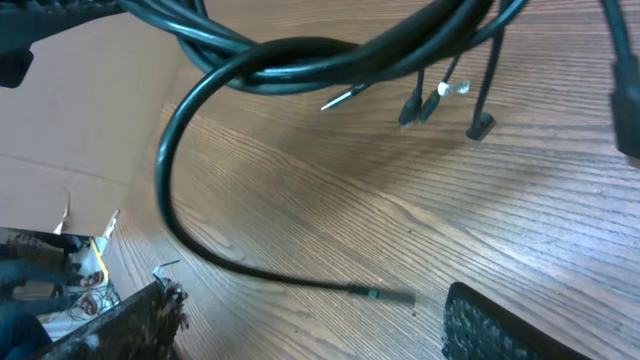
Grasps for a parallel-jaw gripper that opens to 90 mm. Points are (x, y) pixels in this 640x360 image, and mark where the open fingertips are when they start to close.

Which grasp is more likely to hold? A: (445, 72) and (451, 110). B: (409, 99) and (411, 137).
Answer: A

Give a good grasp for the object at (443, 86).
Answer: [[445, 68], [455, 114]]

